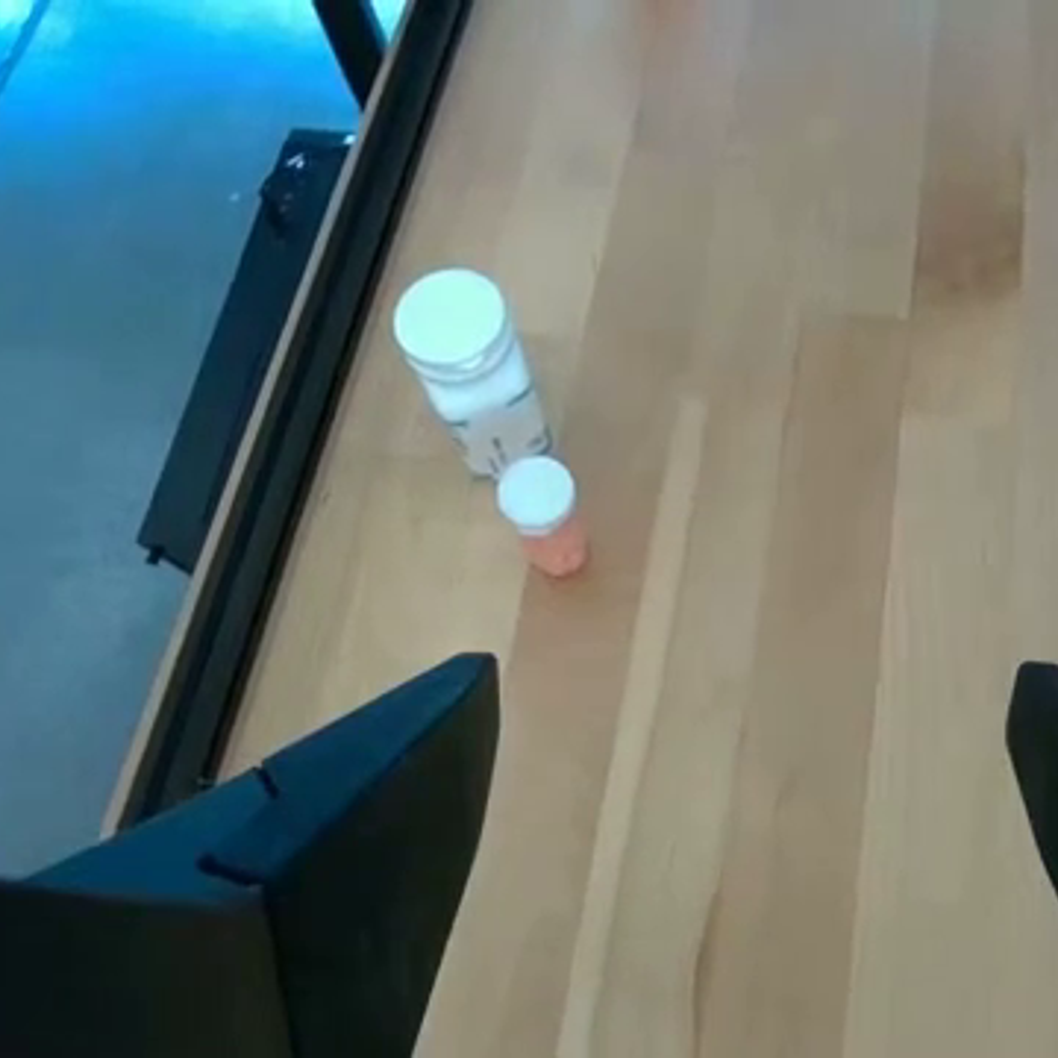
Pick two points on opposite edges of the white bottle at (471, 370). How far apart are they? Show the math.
Real span ≈ 3.7 cm
Edges: (428, 390), (522, 348)
Span in pixels = sqrt((522 - 428)^2 + (390 - 348)^2) = 103 px
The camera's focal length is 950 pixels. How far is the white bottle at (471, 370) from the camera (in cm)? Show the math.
Depth = focal length * real span / span in pixels = 950 * 3.7 / 103 = 34.1 cm
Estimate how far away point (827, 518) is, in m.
0.39
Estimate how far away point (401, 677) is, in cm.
36.9
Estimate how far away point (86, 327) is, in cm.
143.4
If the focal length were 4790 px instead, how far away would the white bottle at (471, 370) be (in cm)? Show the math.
Depth = focal length * real span / span in pixels = 4790 * 3.7 / 103 = 172.1 cm
